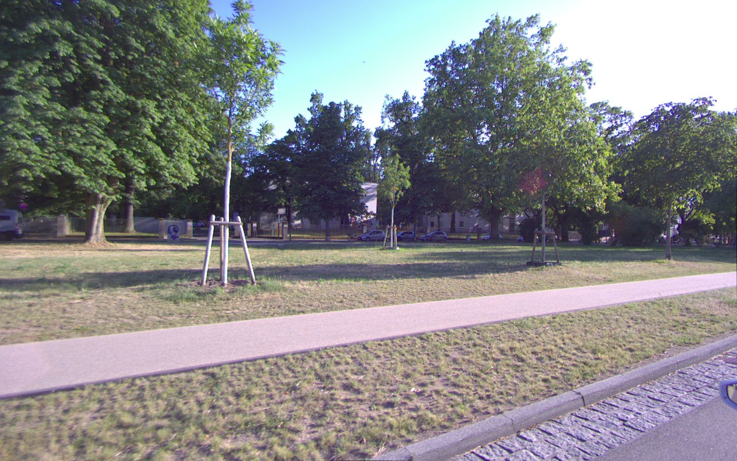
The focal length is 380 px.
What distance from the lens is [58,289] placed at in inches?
271

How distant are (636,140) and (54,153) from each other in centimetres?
2528

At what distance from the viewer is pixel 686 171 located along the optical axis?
15.6m

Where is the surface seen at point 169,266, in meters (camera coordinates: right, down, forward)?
(-5.89, 0.93, 11.01)

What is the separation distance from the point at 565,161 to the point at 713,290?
5.54 m

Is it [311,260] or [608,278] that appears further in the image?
[311,260]

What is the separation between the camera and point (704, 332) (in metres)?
5.86

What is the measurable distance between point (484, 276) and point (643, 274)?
248 inches

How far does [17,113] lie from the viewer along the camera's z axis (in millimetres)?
13373

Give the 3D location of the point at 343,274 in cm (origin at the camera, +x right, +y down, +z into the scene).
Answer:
(-75, 106, 1025)

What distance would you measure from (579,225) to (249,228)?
147ft

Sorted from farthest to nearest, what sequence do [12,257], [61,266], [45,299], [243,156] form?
1. [243,156]
2. [12,257]
3. [61,266]
4. [45,299]

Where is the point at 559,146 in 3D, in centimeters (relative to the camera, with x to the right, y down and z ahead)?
(652, -288, 1310)

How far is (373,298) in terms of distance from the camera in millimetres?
7142

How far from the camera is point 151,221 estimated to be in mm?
46263

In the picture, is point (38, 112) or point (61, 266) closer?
point (61, 266)

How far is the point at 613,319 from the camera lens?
249 inches

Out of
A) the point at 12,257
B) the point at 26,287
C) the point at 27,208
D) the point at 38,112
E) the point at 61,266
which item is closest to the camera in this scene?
the point at 26,287

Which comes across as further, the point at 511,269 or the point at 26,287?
the point at 511,269

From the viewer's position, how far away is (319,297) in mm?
6973

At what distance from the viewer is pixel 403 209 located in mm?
34324

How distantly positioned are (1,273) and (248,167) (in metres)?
52.4

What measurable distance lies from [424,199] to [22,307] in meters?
31.4
